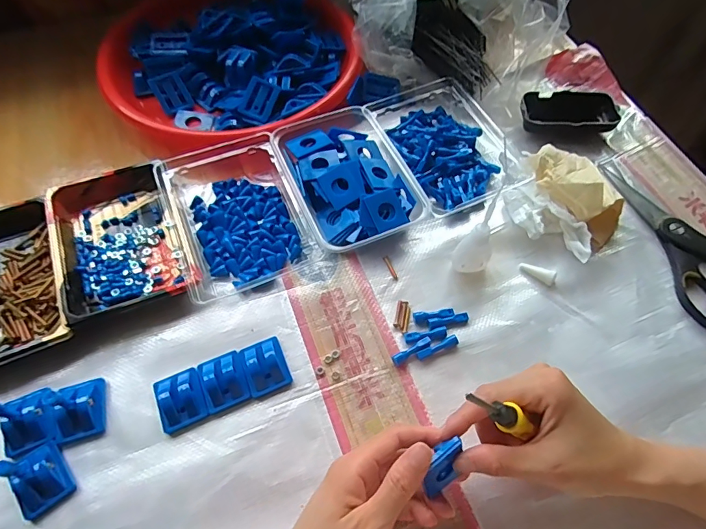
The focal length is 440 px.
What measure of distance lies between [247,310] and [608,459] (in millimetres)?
308

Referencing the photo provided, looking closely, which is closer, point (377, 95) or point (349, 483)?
point (349, 483)

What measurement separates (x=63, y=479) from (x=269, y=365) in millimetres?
161

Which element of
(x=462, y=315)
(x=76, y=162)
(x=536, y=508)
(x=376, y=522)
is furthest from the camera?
(x=76, y=162)

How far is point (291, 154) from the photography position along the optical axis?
46.1 centimetres

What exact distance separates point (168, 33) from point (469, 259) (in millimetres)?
467

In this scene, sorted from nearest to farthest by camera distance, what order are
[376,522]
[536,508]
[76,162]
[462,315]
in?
[376,522] < [536,508] < [462,315] < [76,162]

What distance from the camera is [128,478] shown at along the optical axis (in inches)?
13.47

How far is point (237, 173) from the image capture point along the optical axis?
495 millimetres

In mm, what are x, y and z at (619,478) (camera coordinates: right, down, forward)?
(175, 141, 270)

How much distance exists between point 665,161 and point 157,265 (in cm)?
55.7

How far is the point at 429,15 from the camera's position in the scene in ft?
1.744

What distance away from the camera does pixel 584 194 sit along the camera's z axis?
15.71 inches

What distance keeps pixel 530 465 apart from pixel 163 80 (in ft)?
1.795

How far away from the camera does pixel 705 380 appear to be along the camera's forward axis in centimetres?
35.1

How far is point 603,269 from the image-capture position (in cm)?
40.8

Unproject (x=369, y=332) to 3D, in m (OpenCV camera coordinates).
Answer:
(0.016, 0.061, 0.387)

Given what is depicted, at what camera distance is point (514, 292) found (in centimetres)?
40.2

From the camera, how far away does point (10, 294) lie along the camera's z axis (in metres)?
0.420

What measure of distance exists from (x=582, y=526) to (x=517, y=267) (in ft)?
0.722

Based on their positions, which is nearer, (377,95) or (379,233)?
(379,233)

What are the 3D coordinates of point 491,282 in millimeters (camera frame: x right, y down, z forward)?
(134, 18, 412)
